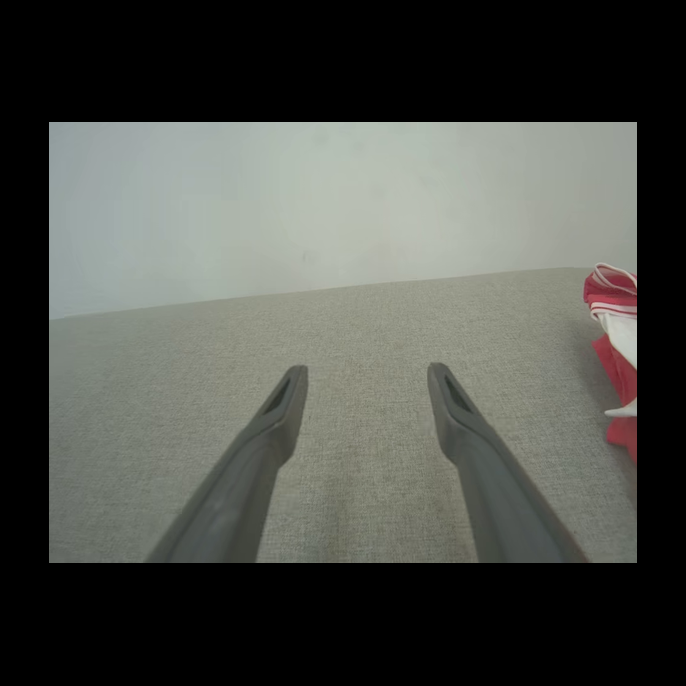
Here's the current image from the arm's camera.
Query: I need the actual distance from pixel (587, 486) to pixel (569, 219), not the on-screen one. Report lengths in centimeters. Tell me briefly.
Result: Somewhere around 53.7 cm.
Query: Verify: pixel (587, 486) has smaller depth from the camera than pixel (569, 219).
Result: yes
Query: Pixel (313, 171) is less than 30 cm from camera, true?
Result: no
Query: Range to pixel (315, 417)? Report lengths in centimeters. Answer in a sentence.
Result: It's 20.8 cm away.
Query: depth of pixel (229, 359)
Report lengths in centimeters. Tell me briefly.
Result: 28.5 cm.
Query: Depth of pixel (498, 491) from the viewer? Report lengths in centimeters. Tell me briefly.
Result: Estimated at 6.0 cm.
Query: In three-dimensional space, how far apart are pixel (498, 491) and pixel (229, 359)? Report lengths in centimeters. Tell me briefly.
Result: Close to 26.3 cm.
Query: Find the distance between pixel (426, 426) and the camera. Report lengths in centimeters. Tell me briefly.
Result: 18.7 cm or so.
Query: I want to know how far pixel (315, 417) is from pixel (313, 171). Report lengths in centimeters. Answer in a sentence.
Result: It comes to 46.2 cm.
